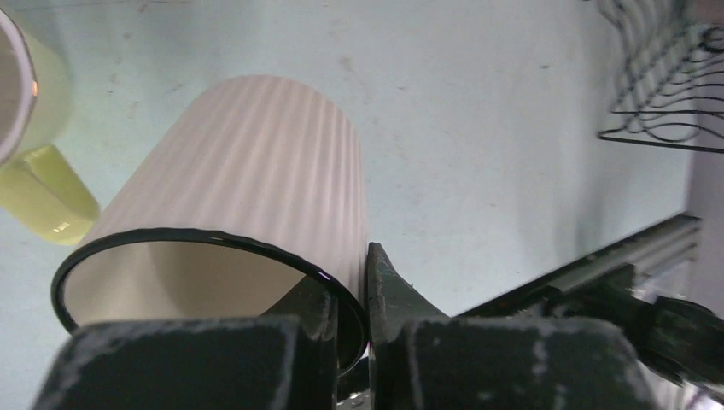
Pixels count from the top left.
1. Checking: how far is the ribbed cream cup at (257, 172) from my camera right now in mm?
Approx. 98 millimeters.
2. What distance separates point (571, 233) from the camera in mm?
Approx. 474 millimeters.
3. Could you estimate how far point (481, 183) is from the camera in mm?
Approx. 381 millimeters.
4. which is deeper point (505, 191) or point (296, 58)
Point (505, 191).
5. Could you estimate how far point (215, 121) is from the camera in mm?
Approx. 114 millimeters.
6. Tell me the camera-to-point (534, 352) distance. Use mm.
Approx. 32 millimeters.
